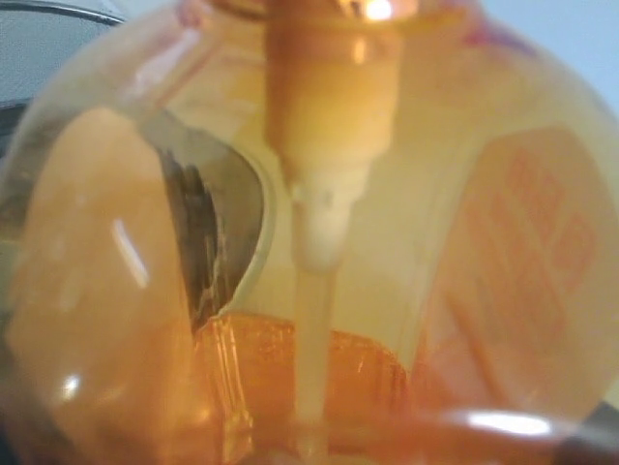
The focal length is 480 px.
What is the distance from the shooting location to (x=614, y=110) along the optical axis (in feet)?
1.29
